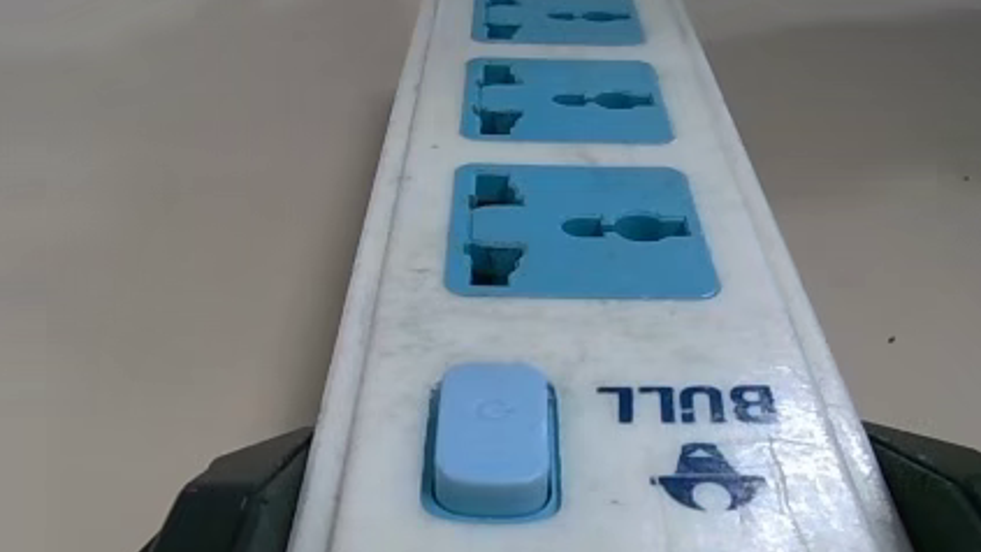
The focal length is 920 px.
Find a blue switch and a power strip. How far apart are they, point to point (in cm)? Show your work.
Blue switch: at (495, 439), depth ≈ 8.4 cm
Power strip: at (597, 525), depth ≈ 8.1 cm
Gap in the image plane ≈ 1.2 cm
Depth gap = 8.4 - 8.1 = 0.3 cm
Total distance = √(gap in the image plane² + depth gap²) = √(1.2² + 0.3²) = 1.2 cm
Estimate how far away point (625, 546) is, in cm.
7.9
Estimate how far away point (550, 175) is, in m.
0.130
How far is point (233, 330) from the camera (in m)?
0.156
